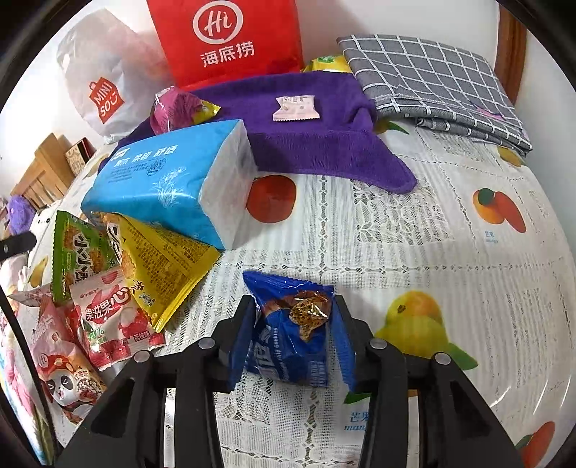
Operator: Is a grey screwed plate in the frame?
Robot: No
Operator: Distance of point x=171, y=364 from the lens (cm)? Just the number.
Robot: 6.3
Operator: Okay, point x=433, y=381 versus the small white sachet: which one's closer to the camera?
Robot: point x=433, y=381
Operator: Locate the grey checked cloth and estimate the distance from the camera (cm).
Robot: x=432, y=79, 22.3 centimetres
Operator: Where in the image do you see a blue tissue pack, and how far from the camera (in cm)?
Robot: x=162, y=179, 11.5 centimetres
Operator: Can you measure point x=154, y=264 to point x=404, y=106 (cm)? Just the number.
Robot: 28.6
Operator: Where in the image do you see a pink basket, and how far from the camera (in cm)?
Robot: Can't see any pink basket
